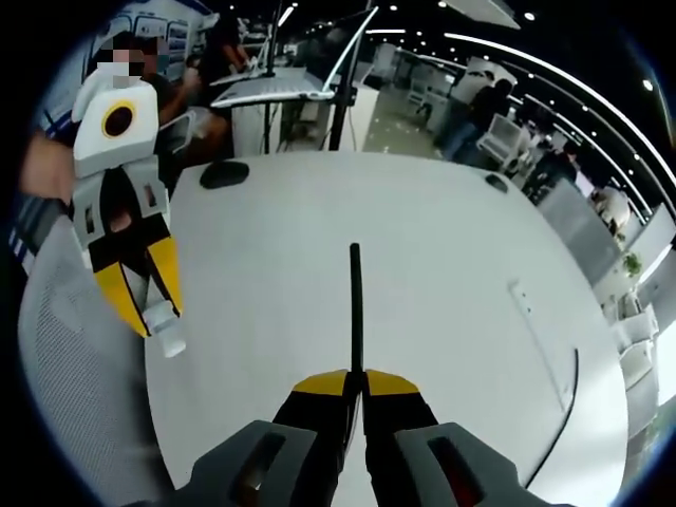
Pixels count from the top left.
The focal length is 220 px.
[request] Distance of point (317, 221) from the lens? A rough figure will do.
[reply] 34 centimetres
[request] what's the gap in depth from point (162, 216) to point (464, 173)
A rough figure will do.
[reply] 51 centimetres
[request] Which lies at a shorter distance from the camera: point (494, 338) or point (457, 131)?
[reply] point (494, 338)
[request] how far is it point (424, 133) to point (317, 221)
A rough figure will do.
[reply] 386 centimetres
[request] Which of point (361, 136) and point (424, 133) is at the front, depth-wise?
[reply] point (361, 136)
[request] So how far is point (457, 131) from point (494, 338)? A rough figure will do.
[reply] 302 centimetres
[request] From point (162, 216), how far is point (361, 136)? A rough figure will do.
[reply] 200 centimetres
